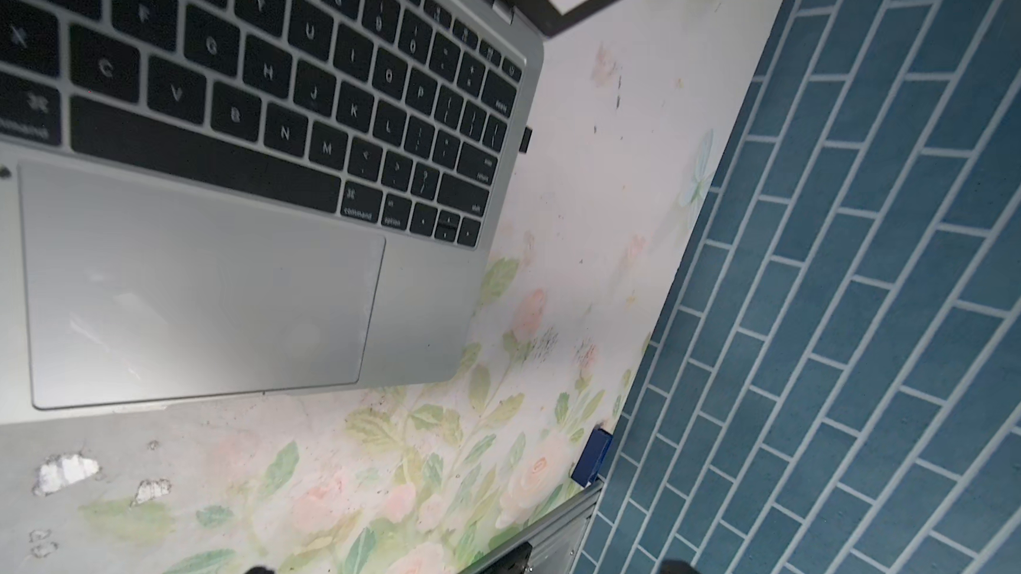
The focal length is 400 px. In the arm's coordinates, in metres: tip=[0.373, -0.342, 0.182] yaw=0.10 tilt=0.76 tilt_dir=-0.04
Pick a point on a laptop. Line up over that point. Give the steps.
Laptop: at (215, 153)
Where the gripper would land: (249, 323)
Gap right in the picture ≈ 0.007 m, after correcting for the viewing angle (in raw pixels, the point is left of the landing spot)
Gap up in the picture ≈ 0.070 m
Picture right, in the arm's axes = (cos(yaw), sin(yaw)) = (cos(0.10), sin(0.10)) = (0.995, 0.100)
Picture up, in the arm's axes = (-sin(yaw), cos(yaw)) = (-0.100, 0.995)
Move = gap right * picture right + gap up * picture up = 0.007 * (0.995, 0.100) + 0.070 * (-0.100, 0.995) = (0.000, 0.070) m
New position = tip + move = (0.373, -0.342) + (0.000, 0.070) = (0.373, -0.272) m
Length of the move = sqrt(0.000^2 + 0.070^2) = 0.070 m
Lined up to begin with (within 0.02 m)? 0.070 >= 0.02, so no
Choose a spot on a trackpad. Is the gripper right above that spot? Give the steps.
Trackpad: at (191, 293)
Where the gripper would land: (249, 323)
Gap right in the picture ≈ -0.017 m
Gap up in the picture ≈ 0.021 m
Picture right, in the arm's axes = (cos(yaw), sin(yaw)) = (cos(0.10), sin(0.10)) = (0.995, 0.100)
Picture up, in the arm's axes = (-sin(yaw), cos(yaw)) = (-0.100, 0.995)
Move = gap right * picture right + gap up * picture up = -0.017 * (0.995, 0.100) + 0.021 * (-0.100, 0.995) = (-0.019, 0.019) m
New position = tip + move = (0.373, -0.342) + (-0.019, 0.019) = (0.354, -0.323) m
Length of the move = sqrt((-0.019)^2 + 0.019^2) = 0.027 m
Lined up (within 0.02 m)? 0.027 >= 0.02, so no
